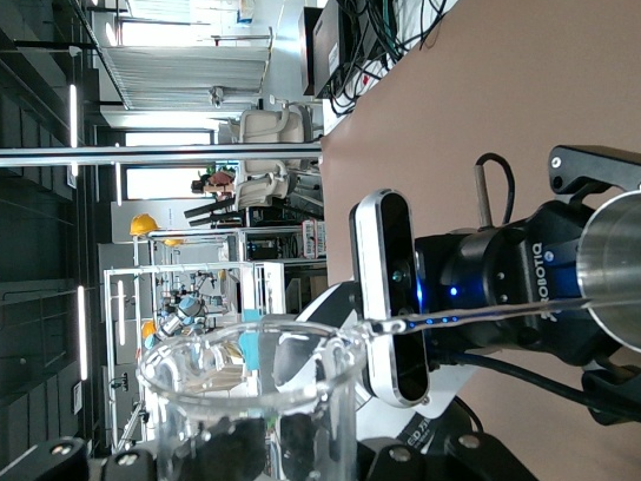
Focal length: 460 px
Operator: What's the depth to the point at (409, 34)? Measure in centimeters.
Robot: 77.8
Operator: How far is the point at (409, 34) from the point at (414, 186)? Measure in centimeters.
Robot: 25.9
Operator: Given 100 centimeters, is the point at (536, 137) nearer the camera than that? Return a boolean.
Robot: True
